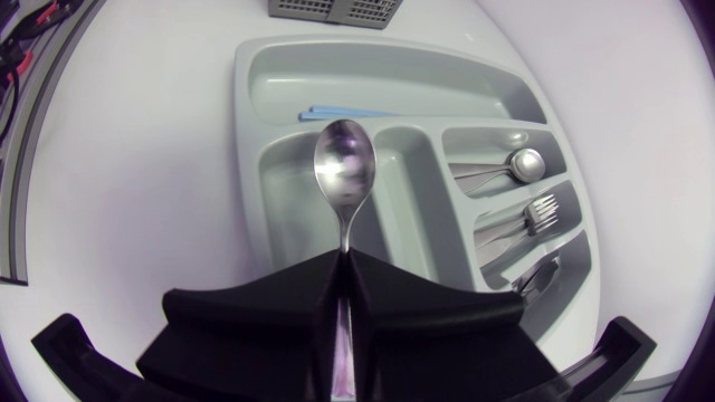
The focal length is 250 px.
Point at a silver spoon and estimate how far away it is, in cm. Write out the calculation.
Pixel: (343, 160)
Opposite edges: (323, 192), (374, 175)
Size in the image = sqrt((374 - 323)**2 + (192 - 175)**2) = 54 px
Actual size ~ 2.2 cm
Depth = focal length * actual size / size in the image = 250 * 2.2 / 54 = 10.2 cm
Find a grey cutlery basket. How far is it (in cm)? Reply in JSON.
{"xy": [361, 12], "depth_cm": 22.9}
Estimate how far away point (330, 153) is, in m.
0.103
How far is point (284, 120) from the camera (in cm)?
17.7
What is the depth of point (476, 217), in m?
0.150
